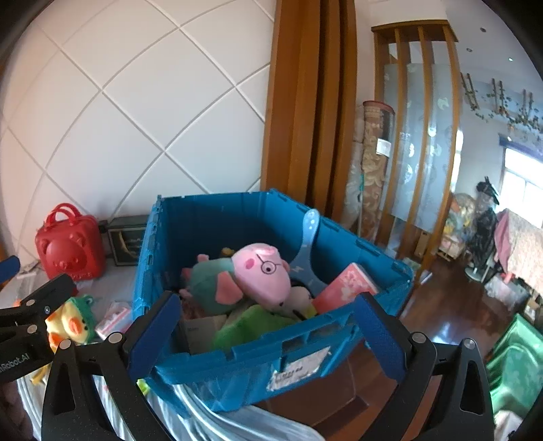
### distance camera pixel (341, 184)
Measure in centimeters.
104.3 cm

### What depth would a depth sensor at the camera report for pixel (330, 194) (centimeters)?
106.3 cm

### Is pixel (417, 174) at less than 60 cm from the camera?
no

### how far is it pixel (330, 194) to pixel (341, 184)
Measure in centimeters.
8.2 cm

### Is pixel (264, 369) at less than 40 cm from the camera?
yes

